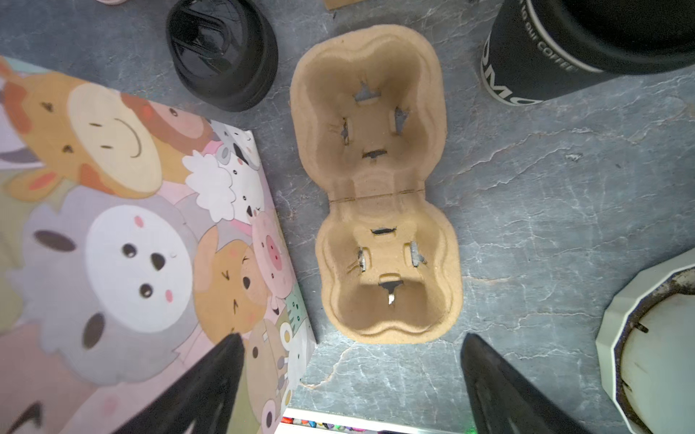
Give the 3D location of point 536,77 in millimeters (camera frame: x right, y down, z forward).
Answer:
(99, -66, 129)

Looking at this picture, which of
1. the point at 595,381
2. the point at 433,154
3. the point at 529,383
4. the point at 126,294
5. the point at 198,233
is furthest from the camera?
the point at 595,381

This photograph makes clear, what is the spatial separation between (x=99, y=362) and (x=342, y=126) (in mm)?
190

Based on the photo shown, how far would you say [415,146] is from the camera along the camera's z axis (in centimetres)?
18.6

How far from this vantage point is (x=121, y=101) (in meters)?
0.12

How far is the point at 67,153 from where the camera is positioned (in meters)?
0.09

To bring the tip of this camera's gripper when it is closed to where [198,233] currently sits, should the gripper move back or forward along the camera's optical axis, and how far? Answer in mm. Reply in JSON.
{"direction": "forward", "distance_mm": 38}

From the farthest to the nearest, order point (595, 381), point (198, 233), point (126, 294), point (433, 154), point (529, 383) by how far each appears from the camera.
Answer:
point (595, 381), point (433, 154), point (198, 233), point (126, 294), point (529, 383)

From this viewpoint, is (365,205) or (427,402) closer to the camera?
(365,205)

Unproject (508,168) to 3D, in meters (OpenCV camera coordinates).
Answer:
(0.128, -0.032, 0.197)

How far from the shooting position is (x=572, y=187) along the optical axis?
7.47 inches

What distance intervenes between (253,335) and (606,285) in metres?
0.27

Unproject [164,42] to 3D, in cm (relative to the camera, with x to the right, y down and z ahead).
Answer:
(-18.2, -15.5, 24.0)

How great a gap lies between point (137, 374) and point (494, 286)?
23.5 cm

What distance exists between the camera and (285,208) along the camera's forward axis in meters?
0.24

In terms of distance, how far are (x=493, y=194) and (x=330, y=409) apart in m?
0.25

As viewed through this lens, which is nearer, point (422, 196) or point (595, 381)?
point (422, 196)

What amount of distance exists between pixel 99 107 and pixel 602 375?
0.37 m

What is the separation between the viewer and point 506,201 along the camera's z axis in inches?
7.86

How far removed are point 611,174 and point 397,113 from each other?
0.17 m

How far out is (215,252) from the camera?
0.461ft

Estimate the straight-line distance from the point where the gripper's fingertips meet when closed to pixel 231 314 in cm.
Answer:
8.1

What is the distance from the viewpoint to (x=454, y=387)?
225 millimetres

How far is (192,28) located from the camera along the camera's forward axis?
0.650 ft

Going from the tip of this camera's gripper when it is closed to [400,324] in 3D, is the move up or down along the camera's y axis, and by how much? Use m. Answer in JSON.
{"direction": "down", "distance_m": 0.030}

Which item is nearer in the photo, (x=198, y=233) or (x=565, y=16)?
(x=565, y=16)

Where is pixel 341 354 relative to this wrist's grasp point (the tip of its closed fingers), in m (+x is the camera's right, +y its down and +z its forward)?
(-0.009, 0.083, 0.148)
